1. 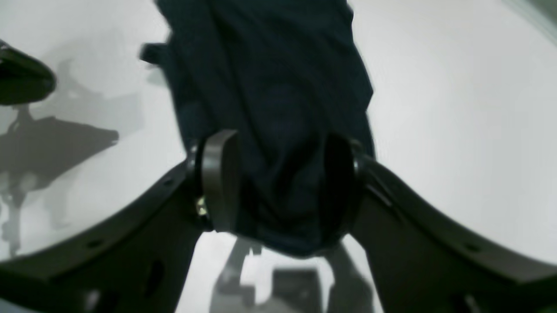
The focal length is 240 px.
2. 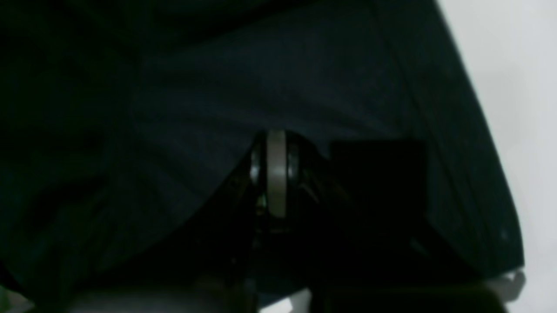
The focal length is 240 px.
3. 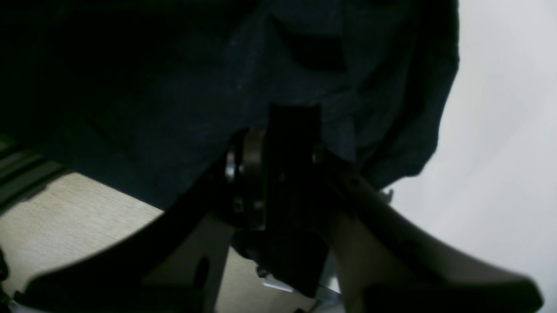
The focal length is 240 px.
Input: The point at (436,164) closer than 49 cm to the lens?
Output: Yep
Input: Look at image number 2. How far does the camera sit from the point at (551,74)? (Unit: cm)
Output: 9.2 cm
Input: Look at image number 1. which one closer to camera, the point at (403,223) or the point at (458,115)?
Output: The point at (403,223)
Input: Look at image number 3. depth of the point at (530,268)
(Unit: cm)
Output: 26.7 cm
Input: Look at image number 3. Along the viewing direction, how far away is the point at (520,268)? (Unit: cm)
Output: 26.6 cm
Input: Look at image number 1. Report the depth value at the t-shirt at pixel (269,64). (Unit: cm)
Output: 20.4 cm
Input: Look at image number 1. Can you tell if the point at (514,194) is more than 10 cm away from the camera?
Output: Yep
